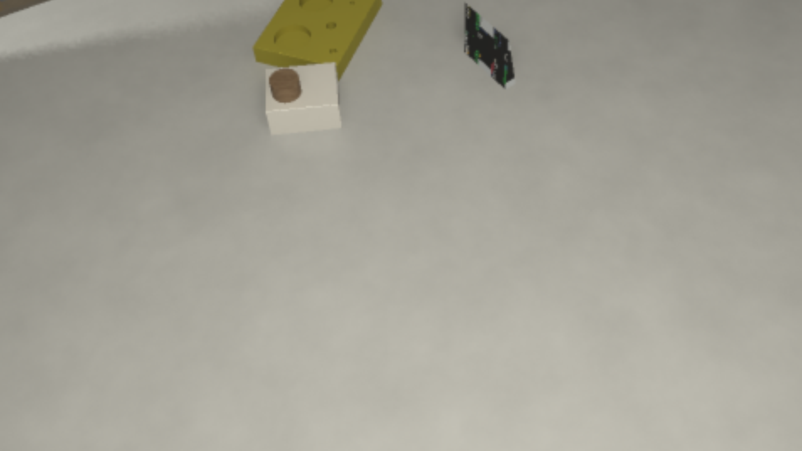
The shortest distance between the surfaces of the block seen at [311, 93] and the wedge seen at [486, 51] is 5.6 inches.
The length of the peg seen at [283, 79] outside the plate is 0.7 inches.
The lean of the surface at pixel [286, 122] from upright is 0 degrees.
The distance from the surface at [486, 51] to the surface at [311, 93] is 7.3 inches.
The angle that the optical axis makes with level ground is 56 degrees.
